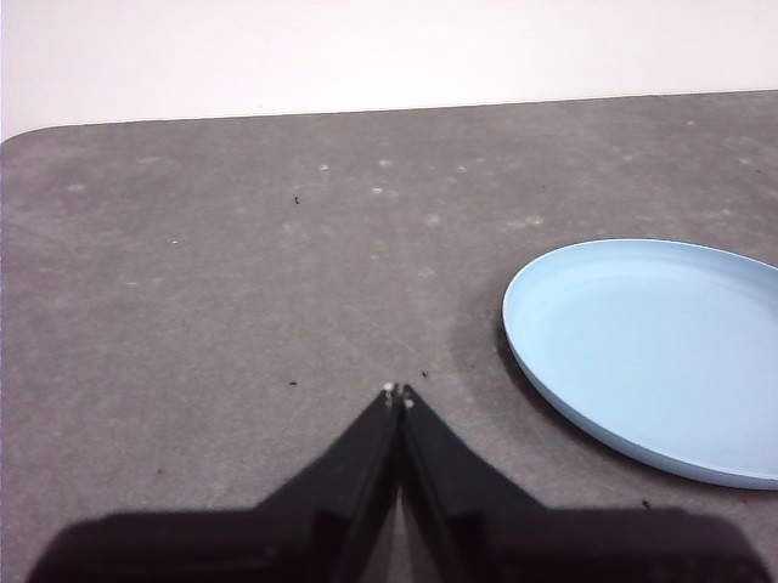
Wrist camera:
the blue plate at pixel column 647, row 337 distance (gripper tips): 0.243 metres
